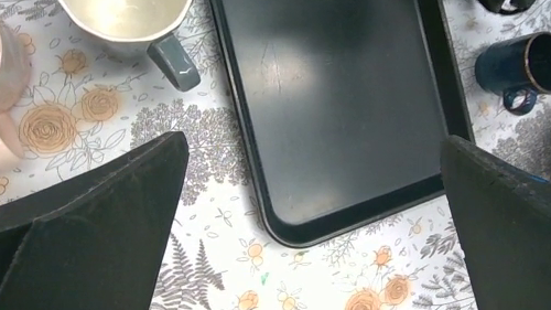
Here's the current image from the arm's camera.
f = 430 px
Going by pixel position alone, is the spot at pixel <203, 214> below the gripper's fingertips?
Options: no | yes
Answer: yes
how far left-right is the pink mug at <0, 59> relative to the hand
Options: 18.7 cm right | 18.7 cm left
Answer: 18.7 cm left
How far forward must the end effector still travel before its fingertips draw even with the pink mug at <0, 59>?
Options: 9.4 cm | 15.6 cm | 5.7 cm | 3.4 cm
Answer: 9.4 cm
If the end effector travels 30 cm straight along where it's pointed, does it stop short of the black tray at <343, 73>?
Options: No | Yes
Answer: No
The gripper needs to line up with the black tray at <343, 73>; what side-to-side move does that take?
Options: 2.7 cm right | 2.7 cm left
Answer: 2.7 cm right
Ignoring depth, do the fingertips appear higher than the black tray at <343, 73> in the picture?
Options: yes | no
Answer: no
